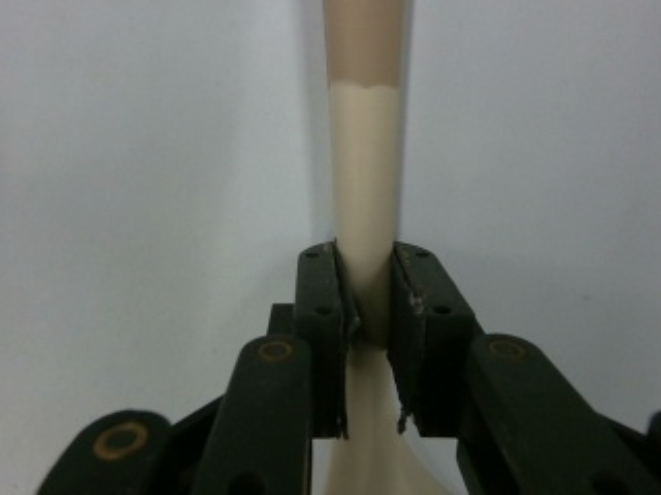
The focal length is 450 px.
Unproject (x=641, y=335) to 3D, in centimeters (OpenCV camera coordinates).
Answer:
(7.9, 2.2, 11.3)

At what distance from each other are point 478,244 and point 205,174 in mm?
71

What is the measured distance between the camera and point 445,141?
11.1 centimetres

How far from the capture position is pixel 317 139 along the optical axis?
111mm

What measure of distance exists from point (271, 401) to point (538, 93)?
95 mm

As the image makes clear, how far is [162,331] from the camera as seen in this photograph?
0.386ft

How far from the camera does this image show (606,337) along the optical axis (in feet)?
0.373

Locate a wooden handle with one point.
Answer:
[364, 176]

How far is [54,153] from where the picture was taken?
0.374ft

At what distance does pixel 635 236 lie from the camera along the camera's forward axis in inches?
4.38

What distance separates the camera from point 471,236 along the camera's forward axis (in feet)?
0.371

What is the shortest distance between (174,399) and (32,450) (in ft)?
0.144

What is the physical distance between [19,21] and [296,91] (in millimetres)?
72

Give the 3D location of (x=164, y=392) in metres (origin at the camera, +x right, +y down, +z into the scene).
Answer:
(-0.045, 0.039, 0.119)

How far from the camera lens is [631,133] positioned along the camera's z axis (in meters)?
0.109
